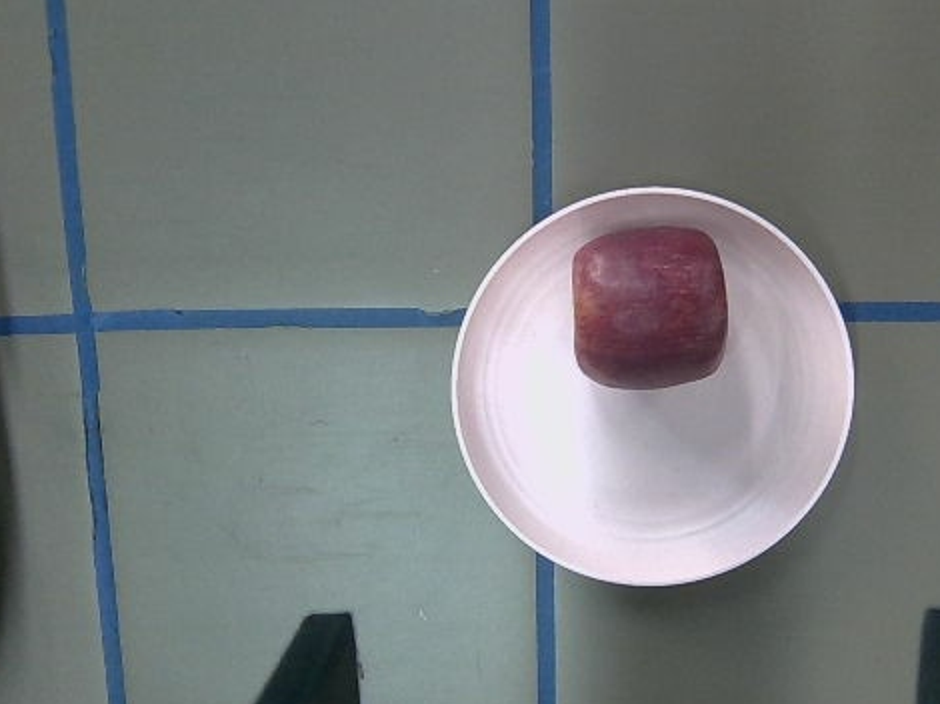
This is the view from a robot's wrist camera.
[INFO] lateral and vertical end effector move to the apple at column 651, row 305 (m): right: 0.02 / up: 0.03
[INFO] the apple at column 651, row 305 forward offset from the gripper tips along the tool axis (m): 0.25
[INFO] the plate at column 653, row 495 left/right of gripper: right
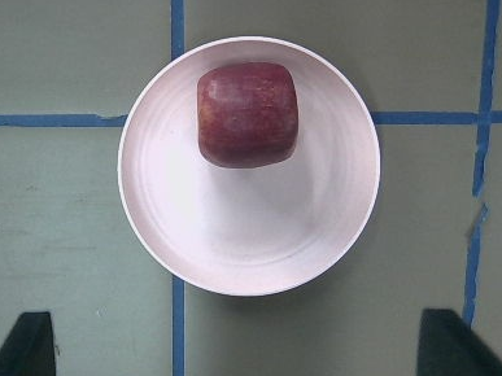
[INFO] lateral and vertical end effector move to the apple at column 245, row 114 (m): right: 0.02 / up: 0.03
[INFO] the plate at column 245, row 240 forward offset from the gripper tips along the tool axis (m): 0.32
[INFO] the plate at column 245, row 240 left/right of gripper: right
